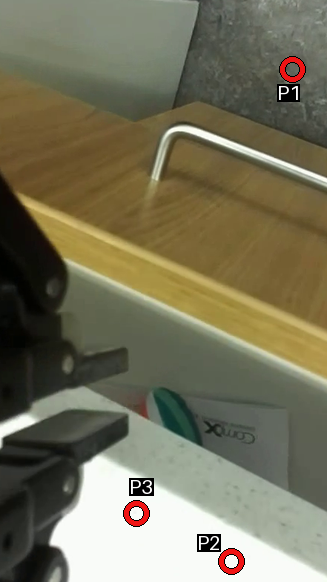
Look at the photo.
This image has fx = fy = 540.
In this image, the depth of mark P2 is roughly 21 cm.
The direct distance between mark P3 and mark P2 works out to 4 cm.
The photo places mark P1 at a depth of 92 cm.
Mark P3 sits 21 cm from the camera.
